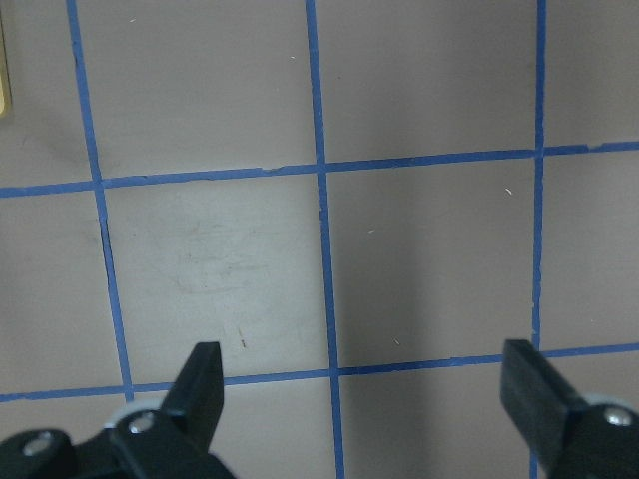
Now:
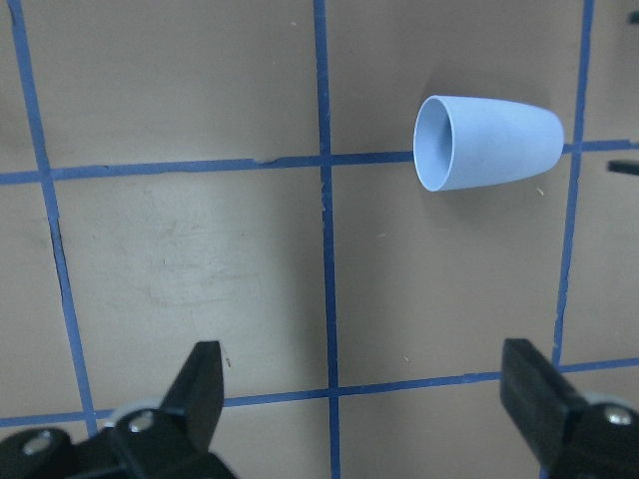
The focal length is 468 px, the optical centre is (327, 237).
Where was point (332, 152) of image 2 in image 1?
[326, 161]
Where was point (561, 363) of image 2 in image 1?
[541, 348]
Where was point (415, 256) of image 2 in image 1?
[401, 250]
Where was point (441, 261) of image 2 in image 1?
[425, 254]
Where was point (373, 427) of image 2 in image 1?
[371, 406]
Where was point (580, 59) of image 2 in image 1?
[536, 78]
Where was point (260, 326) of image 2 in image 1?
[269, 311]
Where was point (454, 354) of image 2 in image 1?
[441, 338]
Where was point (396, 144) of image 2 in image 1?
[379, 153]
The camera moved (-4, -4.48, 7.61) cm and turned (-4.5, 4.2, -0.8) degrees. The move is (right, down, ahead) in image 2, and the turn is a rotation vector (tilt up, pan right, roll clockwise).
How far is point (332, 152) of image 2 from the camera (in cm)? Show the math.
Same point in image 1: (326, 161)
Lens distortion: small
Without the rotation = (326, 161) rotated by (4.5, -4.2, 0.8) degrees = (293, 122)
Disparity in x = 293 - 332 = -39 px
Pixels from centre = 293 - 327 = -34 px
Depth = (focal length · move right - pixels from centre · move ahead) / disparity = (468 · (-4) - (-34) · 7.61) / (-39) = (-1872 - (-258.74)) / (-39) = -1613.26 / (-39) = 41.4 cm
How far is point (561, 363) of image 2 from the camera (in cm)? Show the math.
Same point in image 1: (541, 348)
Lens distortion: small
Without the rotation = (541, 348) rotated by (4.5, -4.2, 0.8) degrees = (497, 310)
Disparity in x = 497 - 561 = -64 px
Pixels from centre = 497 - 327 = 170 px
Depth = (focal length · move right - pixels from centre · move ahead) / disparity = (468 · (-4) - 170 · 7.61) / (-64) = (-1872 - 1293.7) / (-64) = -3165.7 / (-64) = 49.5 cm
